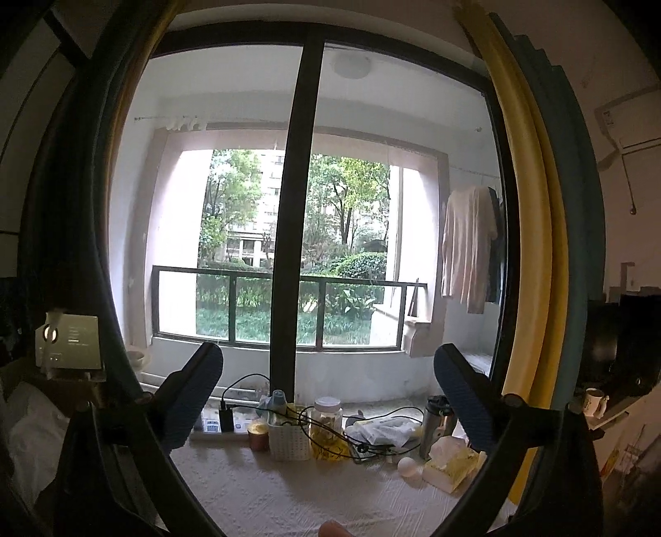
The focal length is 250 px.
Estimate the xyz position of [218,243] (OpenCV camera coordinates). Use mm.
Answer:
(-620, -172, 1336)

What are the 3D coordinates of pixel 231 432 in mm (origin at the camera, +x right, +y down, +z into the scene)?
(-241, 395, 511)

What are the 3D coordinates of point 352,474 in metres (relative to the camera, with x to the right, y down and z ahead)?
(0.050, 0.418, 0.407)

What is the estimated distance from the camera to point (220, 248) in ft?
4.380

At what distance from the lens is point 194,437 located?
0.457m

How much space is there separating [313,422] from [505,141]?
120.6 centimetres

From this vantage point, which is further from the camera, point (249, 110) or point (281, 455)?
point (249, 110)

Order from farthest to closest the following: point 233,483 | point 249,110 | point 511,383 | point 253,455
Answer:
point 249,110, point 511,383, point 253,455, point 233,483

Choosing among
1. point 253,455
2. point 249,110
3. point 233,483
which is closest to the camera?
point 233,483

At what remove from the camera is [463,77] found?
29.84 inches

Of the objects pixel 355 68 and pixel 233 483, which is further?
pixel 355 68

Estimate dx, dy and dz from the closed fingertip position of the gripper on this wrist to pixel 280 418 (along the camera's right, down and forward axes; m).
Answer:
(-0.106, 0.281, 0.361)

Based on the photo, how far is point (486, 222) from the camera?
1.187 meters

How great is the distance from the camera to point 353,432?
519 mm

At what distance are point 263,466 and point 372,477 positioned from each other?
0.229 metres

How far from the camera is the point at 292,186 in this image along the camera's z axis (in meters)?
0.634

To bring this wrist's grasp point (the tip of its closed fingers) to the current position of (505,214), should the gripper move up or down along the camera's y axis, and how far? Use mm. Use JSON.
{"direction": "up", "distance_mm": 263}

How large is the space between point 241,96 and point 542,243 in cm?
162.7

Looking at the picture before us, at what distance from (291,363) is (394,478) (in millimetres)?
392

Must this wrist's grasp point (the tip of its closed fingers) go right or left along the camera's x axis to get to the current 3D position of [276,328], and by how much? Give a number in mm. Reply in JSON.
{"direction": "left", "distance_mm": 135}

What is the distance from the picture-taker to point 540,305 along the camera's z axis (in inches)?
18.36

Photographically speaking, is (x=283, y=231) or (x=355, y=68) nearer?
(x=283, y=231)

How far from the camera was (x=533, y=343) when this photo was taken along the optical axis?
48.2 cm

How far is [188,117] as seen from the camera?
1.160m

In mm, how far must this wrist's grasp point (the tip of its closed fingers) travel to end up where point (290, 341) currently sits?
540

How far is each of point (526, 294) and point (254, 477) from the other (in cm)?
76.3

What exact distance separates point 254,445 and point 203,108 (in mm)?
1682
